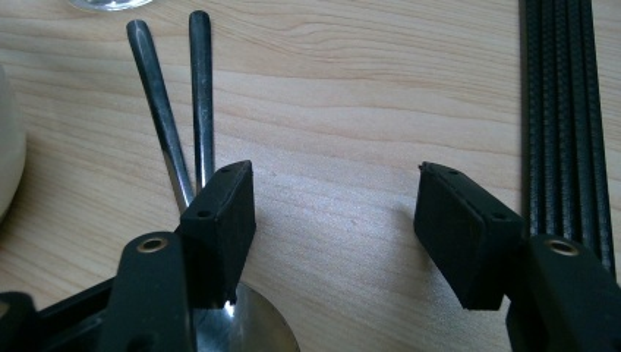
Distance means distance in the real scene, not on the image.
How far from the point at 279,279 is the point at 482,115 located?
0.341 ft

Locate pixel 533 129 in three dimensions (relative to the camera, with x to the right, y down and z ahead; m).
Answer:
(0.088, -0.018, 0.124)

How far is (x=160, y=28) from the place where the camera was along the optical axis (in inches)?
6.13

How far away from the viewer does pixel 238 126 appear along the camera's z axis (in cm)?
12.6

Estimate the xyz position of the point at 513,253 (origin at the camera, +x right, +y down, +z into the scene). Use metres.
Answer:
(0.042, 0.016, 0.066)

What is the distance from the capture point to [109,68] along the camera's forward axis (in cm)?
14.3

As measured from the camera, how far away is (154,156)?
119mm

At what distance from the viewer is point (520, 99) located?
0.443 feet

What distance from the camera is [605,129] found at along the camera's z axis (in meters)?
0.127

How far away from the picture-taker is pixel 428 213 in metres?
0.087

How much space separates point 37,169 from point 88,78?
4.7cm

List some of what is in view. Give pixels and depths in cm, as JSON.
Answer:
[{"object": "bare wooden tabletop", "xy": [352, 110], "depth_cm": 13.1}]

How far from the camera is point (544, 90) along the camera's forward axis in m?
0.134

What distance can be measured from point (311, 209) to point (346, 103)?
0.164 feet

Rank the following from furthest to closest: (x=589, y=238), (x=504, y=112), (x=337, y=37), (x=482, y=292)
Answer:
(x=337, y=37)
(x=504, y=112)
(x=589, y=238)
(x=482, y=292)

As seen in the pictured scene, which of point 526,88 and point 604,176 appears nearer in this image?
point 604,176

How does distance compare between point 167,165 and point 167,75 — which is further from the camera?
point 167,75

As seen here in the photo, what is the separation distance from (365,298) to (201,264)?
0.052 m
